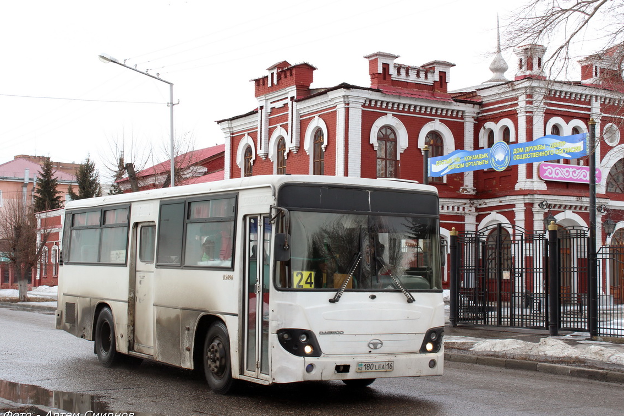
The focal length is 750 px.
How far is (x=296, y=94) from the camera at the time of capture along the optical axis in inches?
1268

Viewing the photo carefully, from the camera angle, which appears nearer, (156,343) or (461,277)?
(156,343)

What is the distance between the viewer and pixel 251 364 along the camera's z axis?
8.76 meters

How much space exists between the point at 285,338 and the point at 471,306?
40.5ft

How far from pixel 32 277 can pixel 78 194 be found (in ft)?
47.0

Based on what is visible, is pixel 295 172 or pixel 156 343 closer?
pixel 156 343

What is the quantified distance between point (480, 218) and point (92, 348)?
21003mm

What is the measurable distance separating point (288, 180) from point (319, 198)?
425mm

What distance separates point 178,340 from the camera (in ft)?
33.7

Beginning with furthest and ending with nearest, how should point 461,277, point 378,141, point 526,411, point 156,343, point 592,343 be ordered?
point 378,141 → point 461,277 → point 592,343 → point 156,343 → point 526,411

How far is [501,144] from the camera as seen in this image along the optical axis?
22.9 m

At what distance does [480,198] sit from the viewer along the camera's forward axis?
32281 mm

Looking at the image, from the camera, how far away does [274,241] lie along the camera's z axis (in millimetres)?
8277

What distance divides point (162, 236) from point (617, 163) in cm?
2760

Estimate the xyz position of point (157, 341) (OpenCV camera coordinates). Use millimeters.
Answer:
(-2238, 1936, 10872)

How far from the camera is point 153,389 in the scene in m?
9.92

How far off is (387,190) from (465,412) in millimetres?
2764

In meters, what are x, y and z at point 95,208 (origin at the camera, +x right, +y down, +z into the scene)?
(-3.84, 0.01, 13.34)

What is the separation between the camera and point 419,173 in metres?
31.4

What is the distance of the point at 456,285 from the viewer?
19.7 metres

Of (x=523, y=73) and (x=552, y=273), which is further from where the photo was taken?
(x=523, y=73)

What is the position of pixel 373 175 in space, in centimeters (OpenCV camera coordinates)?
(248, -129, 3006)

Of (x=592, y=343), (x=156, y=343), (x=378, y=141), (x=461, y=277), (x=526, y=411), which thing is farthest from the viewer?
(x=378, y=141)
